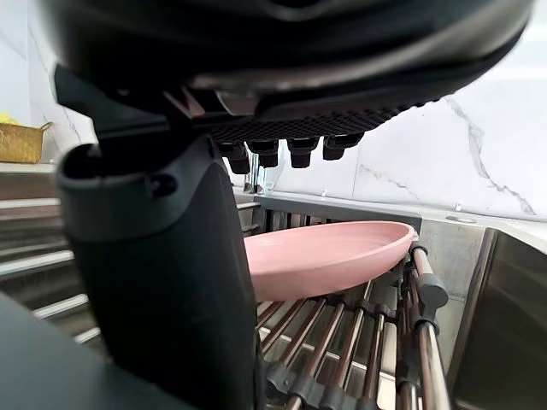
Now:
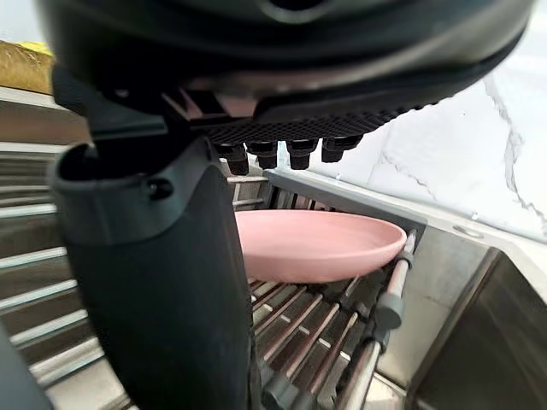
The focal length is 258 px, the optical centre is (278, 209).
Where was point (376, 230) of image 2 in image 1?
[380, 229]
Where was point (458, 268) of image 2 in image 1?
[462, 255]
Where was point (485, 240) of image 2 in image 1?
[478, 223]
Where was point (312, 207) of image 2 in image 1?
[308, 223]
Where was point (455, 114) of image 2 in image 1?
[416, 119]
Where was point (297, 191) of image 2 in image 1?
[291, 210]
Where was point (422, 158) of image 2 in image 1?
[397, 163]
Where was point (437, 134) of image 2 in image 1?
[405, 139]
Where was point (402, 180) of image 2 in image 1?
[383, 186]
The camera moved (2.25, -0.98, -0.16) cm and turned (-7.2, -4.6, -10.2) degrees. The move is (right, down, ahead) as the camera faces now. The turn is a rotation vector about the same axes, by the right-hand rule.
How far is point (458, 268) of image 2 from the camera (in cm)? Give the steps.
In image 1: (462, 255)
Lens distortion: small
Corrected for the turn = (462, 255) rotated by (7.2, 4.6, 10.2) degrees = (481, 259)
Parallax in x = 481 − 458 = 23 px
Pixels from centre = 481 − 278 = 203 px
Depth = (focal length × move right − pixels from centre × move ahead) ÷ parallax = (258 × 2.25 − 203 × (-0.16)) ÷ 23 = (580.5 − (-32.48)) ÷ 23 = 612.98 ÷ 23 = 26.7 cm
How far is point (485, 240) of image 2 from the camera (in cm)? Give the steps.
In image 1: (478, 223)
Lens distortion: small
Corrected for the turn = (478, 223) rotated by (7.2, 4.6, 10.2) degrees = (508, 230)
Parallax in x = 508 − 485 = 23 px
Pixels from centre = 508 − 278 = 230 px
Depth = (focal length × move right − pixels from centre × move ahead) ÷ parallax = (258 × 2.25 − 230 × (-0.16)) ÷ 23 = (580.5 − (-36.8)) ÷ 23 = 617.3 ÷ 23 = 26.8 cm
